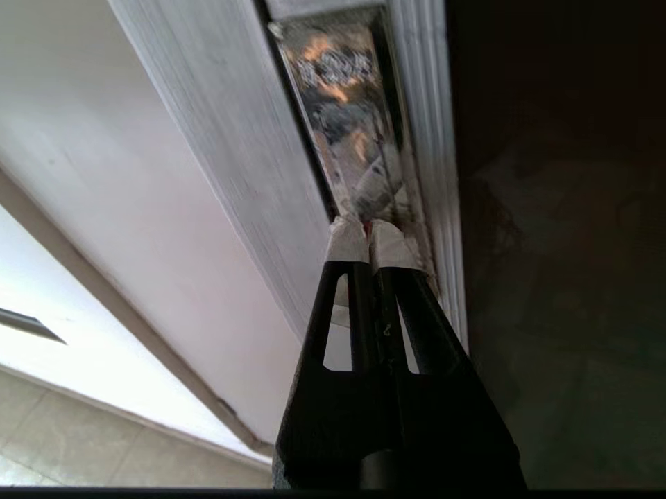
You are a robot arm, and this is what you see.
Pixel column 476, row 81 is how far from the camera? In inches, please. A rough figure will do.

It's roughly 4 in from the lens.

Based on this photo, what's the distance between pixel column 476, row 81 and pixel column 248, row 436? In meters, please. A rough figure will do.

Straight line: 1.45 m.

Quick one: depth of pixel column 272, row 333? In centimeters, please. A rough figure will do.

Its depth is about 76 cm.

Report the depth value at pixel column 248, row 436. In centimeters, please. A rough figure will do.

Somewhere near 137 cm.

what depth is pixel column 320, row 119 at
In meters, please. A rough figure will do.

About 0.11 m.

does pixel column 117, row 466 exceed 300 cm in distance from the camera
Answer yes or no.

no

